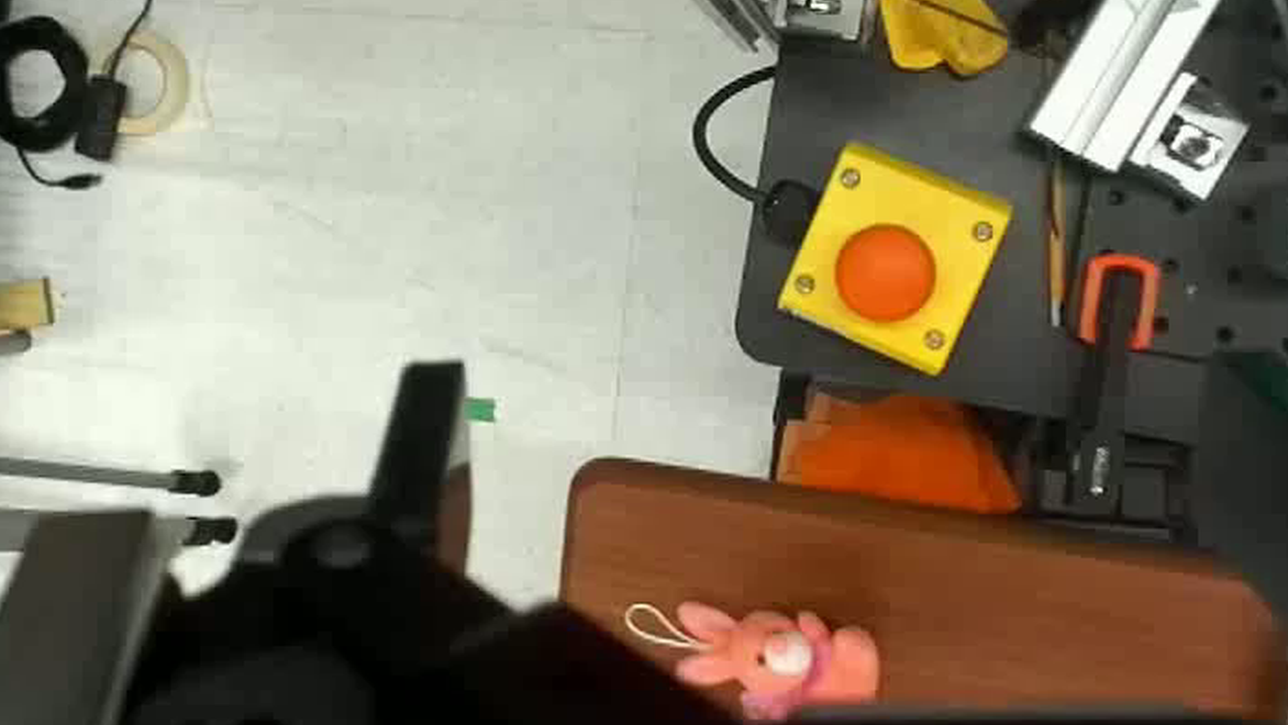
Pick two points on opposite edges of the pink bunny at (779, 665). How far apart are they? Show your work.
Real span ≈ 8.6 cm
Edge pixels: (686, 658), (880, 674)
Span in the image = √((880 − 686)² + (674 − 658)²) = 195 px
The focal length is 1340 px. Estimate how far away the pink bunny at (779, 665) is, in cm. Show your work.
Distance from the camera = focal length × real span ÷ span in the image = 1340 × 8.6 ÷ 195 = 59.1 cm
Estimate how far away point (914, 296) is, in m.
0.52
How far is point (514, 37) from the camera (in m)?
1.38
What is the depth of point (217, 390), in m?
1.49
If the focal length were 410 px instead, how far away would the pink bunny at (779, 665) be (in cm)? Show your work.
Distance from the camera = focal length × real span ÷ span in the image = 410 × 8.6 ÷ 195 = 18.1 cm
